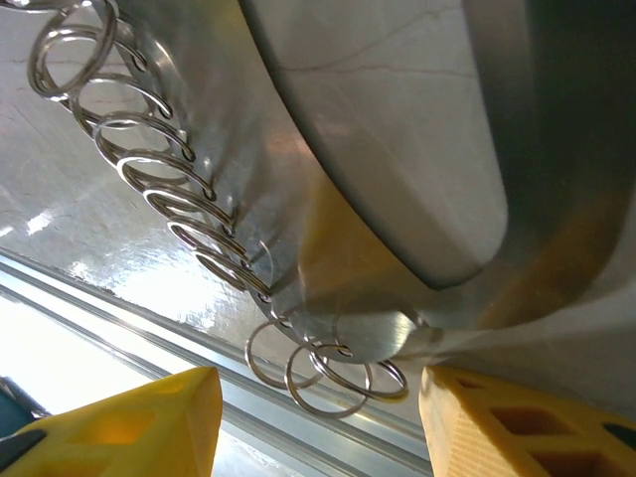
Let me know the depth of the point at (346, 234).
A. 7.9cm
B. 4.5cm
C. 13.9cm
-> A.
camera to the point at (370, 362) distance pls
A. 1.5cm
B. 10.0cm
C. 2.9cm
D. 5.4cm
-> B.
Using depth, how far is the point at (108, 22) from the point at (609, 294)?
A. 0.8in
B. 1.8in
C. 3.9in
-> C.
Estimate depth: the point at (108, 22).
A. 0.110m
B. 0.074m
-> B.
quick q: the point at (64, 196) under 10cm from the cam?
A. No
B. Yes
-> A.
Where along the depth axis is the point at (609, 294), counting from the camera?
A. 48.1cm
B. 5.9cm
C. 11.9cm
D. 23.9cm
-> B.
